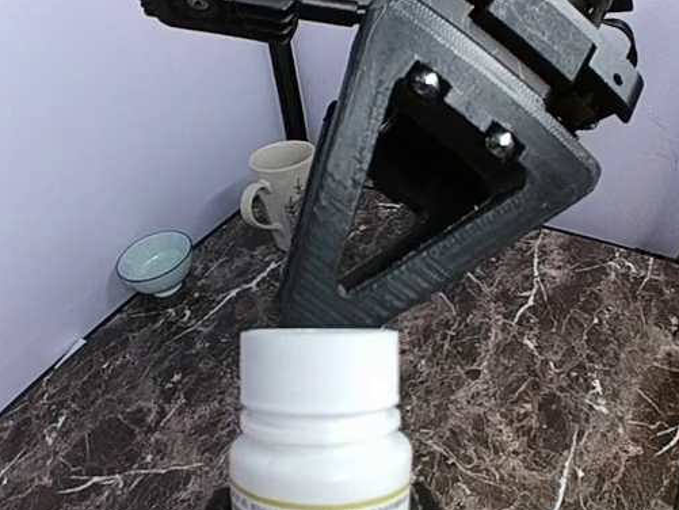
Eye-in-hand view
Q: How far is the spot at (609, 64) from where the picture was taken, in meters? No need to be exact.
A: roughly 0.09 m
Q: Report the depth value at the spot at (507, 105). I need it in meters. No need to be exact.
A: roughly 0.09 m
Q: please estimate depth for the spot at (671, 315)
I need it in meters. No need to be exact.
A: roughly 0.47 m
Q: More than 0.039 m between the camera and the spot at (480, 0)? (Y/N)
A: Y
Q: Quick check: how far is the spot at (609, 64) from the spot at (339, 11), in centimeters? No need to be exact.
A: roughly 8 cm
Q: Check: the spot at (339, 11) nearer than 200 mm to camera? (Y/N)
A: Y
